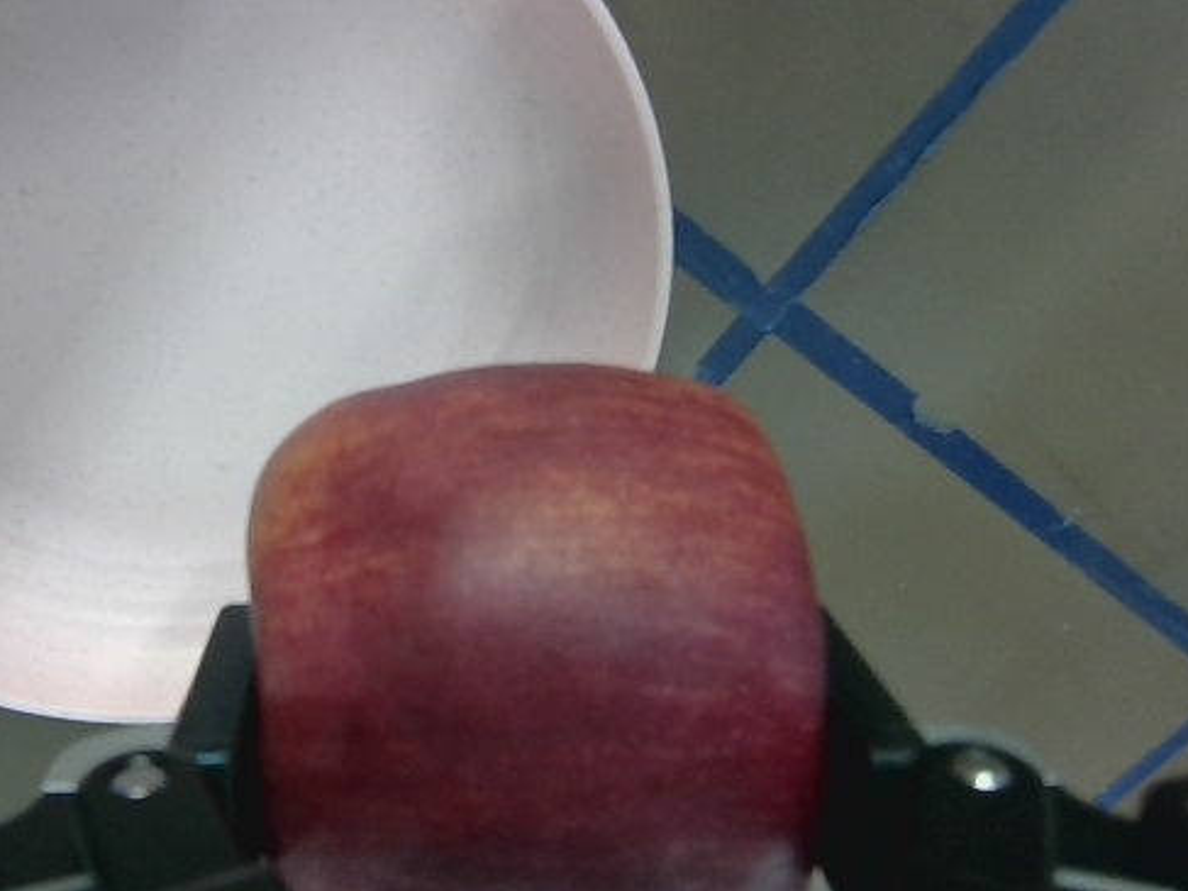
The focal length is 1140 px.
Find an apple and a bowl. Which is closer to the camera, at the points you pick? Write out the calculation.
Apple: pixel (535, 618), depth ≈ 11.0 cm
Bowl: pixel (91, 137), depth ≈ 22.4 cm
Compare the depths: 11.0 < 22.4
Closer to the camera: apple
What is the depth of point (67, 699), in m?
0.26
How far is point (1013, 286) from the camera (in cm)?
28.7
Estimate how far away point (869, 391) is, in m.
0.29
